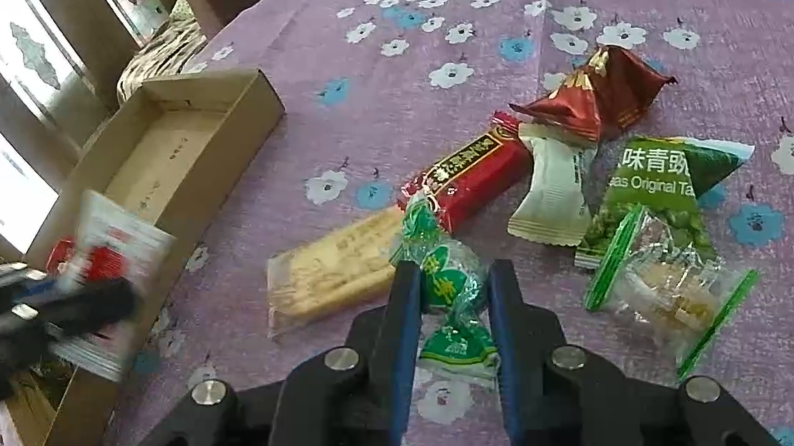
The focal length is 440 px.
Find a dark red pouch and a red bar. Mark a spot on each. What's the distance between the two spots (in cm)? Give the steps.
Dark red pouch: pixel (600, 93), depth ≈ 16.8 cm
Red bar: pixel (472, 172), depth ≈ 17.4 cm
Offset in the image plane ≈ 6.0 cm
Depth offset = 17.4 - 16.8 = 0.6 cm
Distance = √(offset in the image plane² + depth offset²) = √(6.0² + 0.6²) = 6.0 cm
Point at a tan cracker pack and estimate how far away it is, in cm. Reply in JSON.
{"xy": [333, 268], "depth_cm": 17.6}
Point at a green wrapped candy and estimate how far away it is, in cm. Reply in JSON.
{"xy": [447, 268], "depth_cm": 11.7}
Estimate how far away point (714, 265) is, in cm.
11.5
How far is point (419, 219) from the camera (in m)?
0.128
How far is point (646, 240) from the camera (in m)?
0.126
